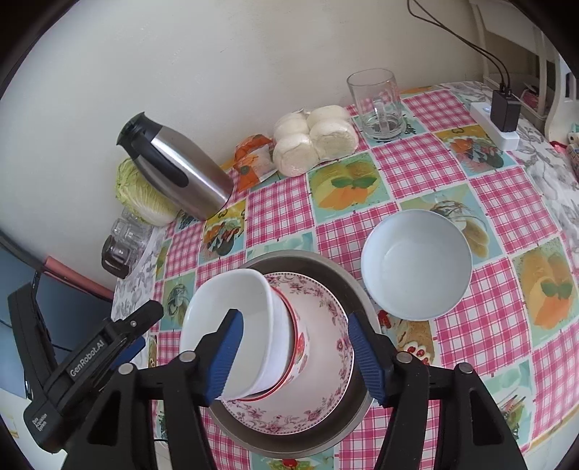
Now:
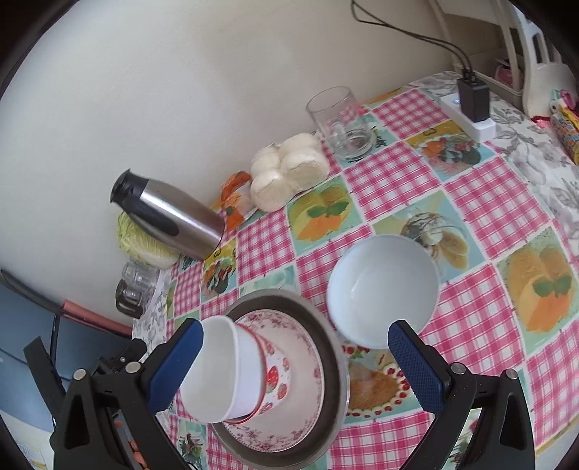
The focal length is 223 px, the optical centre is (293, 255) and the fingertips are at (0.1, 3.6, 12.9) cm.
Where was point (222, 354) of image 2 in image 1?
[256, 319]
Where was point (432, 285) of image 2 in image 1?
[466, 265]
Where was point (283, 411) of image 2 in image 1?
[296, 388]
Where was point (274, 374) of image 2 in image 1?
[302, 342]
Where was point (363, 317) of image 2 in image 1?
[394, 288]
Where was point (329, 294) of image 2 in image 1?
[363, 261]
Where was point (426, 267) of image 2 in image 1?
[461, 247]
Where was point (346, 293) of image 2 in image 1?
[378, 262]
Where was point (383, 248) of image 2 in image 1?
[420, 223]
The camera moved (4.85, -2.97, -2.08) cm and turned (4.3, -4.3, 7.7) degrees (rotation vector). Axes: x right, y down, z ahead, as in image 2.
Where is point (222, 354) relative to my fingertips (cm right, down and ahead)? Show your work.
Same point in image 1: (256, 319)
Lens distortion: too large to triangulate
Estimated depth ~ 17.3 cm
Right of the camera ~ -6.1 cm
Down from the camera ~ 8.6 cm
Offset = (right, down, depth) - fingertips = (-6.1, 8.6, 17.3) - (0.1, 3.6, 12.9) = (-6.2, 5.0, 4.4) cm
Would closing now pinch that exact spot? no
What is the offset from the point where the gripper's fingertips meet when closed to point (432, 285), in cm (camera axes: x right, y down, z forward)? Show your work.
Same point in image 1: (466, 265)
Lens distortion: too large to triangulate
Estimated depth ~ 17.5 cm
Right of the camera ~ 12.8 cm
Down from the camera ~ 2.8 cm
Offset = (right, down, depth) - fingertips = (12.8, 2.8, 17.5) - (0.1, 3.6, 12.9) = (12.7, -0.8, 4.6) cm
Would closing now pinch that exact spot? no
